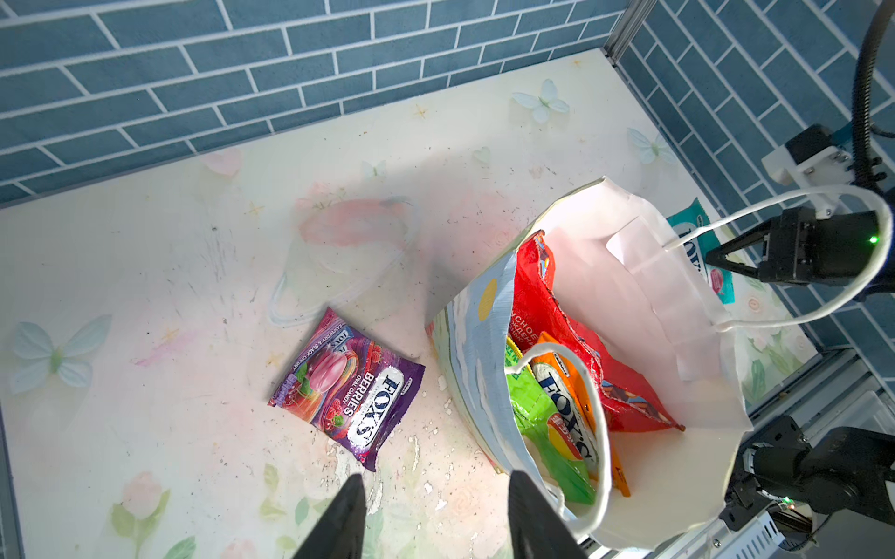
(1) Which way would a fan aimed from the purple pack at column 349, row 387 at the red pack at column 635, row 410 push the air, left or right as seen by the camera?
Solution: Right.
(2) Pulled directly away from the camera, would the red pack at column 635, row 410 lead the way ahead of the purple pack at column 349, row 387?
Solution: No.
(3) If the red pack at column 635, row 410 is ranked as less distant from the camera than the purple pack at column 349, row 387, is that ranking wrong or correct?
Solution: Correct.
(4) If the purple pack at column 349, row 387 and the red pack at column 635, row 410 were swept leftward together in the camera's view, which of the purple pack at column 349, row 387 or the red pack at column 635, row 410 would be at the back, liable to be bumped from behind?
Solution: The red pack.
